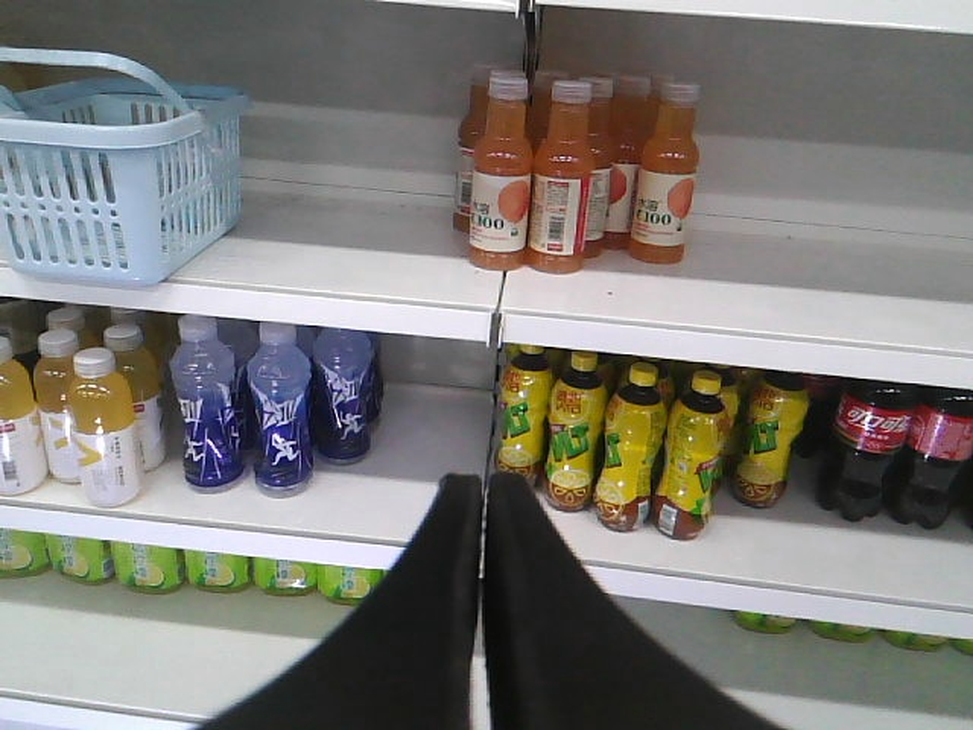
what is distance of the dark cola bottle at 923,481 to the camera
0.898 m
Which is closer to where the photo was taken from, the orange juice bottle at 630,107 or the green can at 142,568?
the orange juice bottle
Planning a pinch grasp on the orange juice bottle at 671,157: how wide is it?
0.056 m
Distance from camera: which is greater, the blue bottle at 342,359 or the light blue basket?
the blue bottle
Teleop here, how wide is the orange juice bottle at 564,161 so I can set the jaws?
0.058 m
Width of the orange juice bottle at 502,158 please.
0.058 m
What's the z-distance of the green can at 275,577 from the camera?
1.082 m
